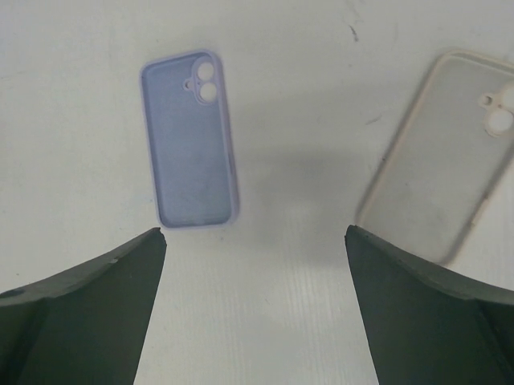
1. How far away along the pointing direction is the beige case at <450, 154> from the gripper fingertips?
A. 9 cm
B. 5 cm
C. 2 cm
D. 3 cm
A.
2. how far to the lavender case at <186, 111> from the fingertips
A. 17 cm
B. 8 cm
A.
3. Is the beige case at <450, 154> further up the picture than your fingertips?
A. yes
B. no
A.
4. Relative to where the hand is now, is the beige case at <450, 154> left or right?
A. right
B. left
A.
